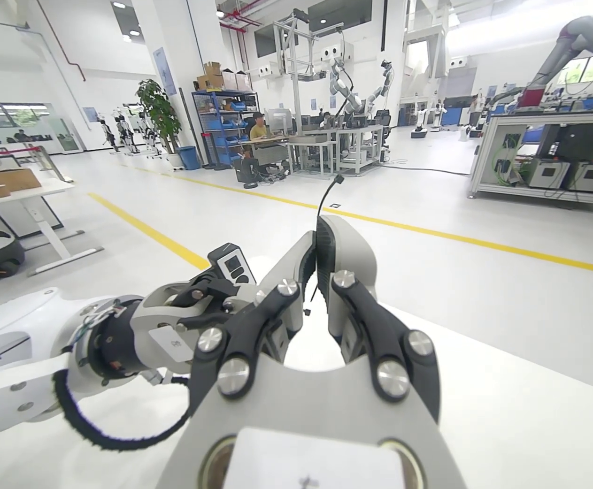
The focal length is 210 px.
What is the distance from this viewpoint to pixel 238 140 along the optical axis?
4.592m

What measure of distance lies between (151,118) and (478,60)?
750.8 centimetres

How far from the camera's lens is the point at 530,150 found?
2.402m

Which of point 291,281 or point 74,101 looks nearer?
point 291,281

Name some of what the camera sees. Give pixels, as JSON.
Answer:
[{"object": "zip tie", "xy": [338, 180]}]

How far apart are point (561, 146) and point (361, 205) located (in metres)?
2.228

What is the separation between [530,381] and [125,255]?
2684 millimetres

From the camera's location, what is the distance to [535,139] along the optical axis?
2346 mm

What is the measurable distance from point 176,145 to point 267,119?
2.446 meters

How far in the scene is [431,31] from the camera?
14.017 feet

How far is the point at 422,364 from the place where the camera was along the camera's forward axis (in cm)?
6.1

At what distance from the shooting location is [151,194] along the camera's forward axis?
372.6 centimetres

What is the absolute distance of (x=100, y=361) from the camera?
0.615ft

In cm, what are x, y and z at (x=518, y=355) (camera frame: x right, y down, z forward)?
(105.1, 52.4, 93.4)

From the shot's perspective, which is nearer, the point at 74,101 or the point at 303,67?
the point at 303,67

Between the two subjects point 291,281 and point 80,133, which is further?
point 80,133

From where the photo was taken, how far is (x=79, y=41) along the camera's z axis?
16.415ft

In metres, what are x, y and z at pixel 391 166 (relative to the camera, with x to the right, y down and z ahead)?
(1.942, -1.597, 3.954)
